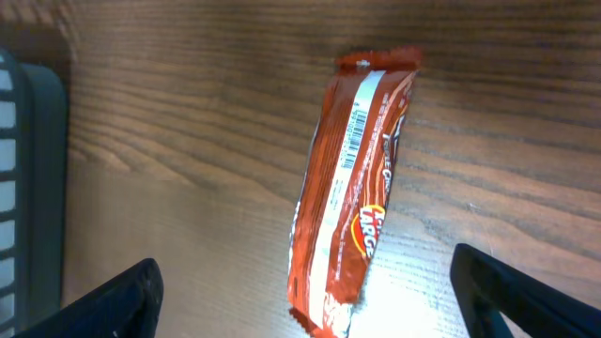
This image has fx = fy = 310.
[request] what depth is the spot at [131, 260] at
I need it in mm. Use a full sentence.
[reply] The estimated depth of the spot at [131, 260] from the camera is 280 mm.
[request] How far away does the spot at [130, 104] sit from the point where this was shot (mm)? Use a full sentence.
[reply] The scene depth at the spot at [130, 104] is 262 mm.
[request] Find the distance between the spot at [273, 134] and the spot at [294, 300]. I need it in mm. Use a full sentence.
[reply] A straight line from the spot at [273, 134] to the spot at [294, 300] would be 109 mm long.
